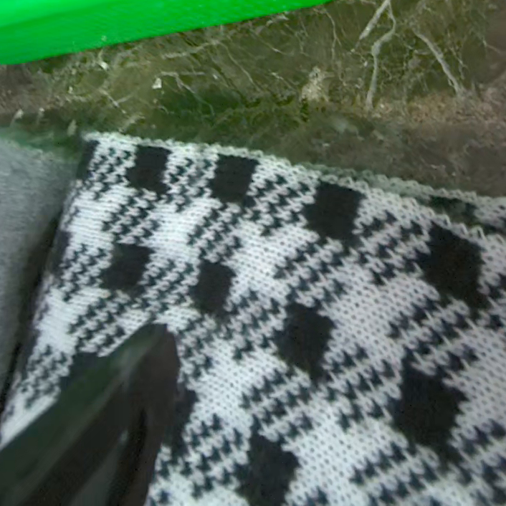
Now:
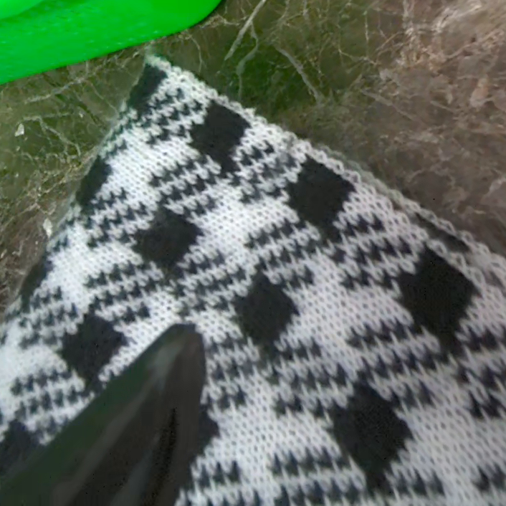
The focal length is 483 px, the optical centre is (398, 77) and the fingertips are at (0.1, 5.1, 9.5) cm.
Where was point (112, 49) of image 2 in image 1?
[246, 16]
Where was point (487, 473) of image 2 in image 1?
out of view
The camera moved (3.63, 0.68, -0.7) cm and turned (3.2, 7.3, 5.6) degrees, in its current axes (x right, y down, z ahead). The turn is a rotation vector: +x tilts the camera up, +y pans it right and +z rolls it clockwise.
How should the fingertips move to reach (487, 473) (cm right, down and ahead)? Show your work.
Match in image 1: out of view, so can't triangulate
Depth: about 12.1 cm
Right of the camera: about 2.2 cm
Down from the camera: about 9.3 cm
Offset = (right, down, depth) - fingertips = (2.2, 9.3, 12.1) - (0.1, 5.1, 9.5) = (2.1, 4.2, 2.6) cm
Is that point where the fingertips would close? no
